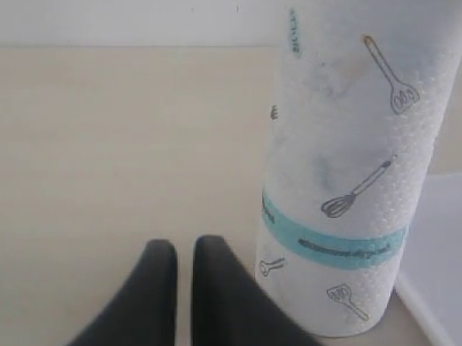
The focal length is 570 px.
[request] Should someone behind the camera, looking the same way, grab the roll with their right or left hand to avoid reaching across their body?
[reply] right
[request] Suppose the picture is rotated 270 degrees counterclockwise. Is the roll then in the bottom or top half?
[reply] bottom
